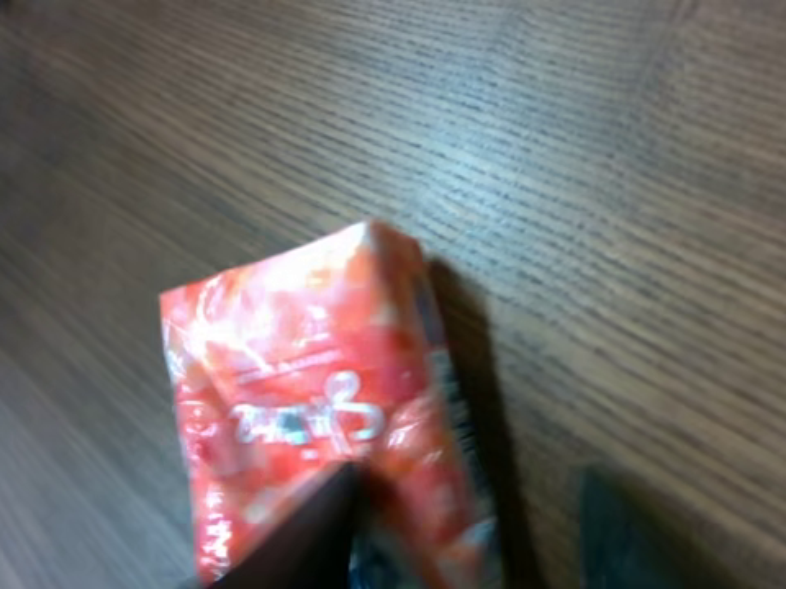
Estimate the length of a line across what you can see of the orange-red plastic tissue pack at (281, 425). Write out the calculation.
Physical size ≈ 5.7 cm
Opposite edges: (181, 441), (460, 399)
Size in pixels = √((460 − 181)² + (441 − 399)²) = 282 px
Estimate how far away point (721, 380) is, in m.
0.10
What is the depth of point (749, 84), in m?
0.10
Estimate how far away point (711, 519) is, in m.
0.09
